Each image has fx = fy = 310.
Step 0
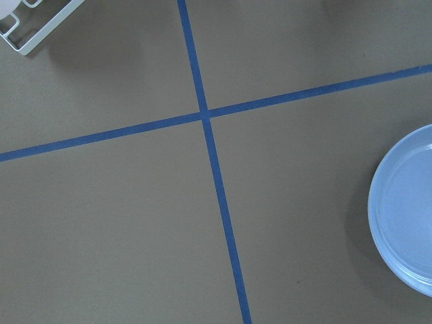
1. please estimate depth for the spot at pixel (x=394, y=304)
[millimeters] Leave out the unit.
368
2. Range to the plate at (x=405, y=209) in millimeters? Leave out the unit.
367
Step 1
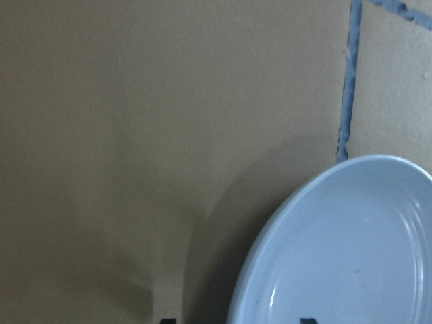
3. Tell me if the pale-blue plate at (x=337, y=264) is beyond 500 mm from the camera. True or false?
False.
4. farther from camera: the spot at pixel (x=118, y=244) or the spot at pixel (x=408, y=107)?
spot at pixel (x=408, y=107)
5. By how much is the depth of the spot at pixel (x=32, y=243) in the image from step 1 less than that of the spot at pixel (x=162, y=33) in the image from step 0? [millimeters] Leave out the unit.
254
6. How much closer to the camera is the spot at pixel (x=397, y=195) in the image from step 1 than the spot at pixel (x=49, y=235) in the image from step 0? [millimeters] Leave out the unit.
160
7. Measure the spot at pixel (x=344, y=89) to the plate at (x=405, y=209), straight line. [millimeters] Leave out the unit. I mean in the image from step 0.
159
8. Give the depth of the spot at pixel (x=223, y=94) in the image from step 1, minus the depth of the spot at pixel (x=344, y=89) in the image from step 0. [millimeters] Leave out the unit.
-212
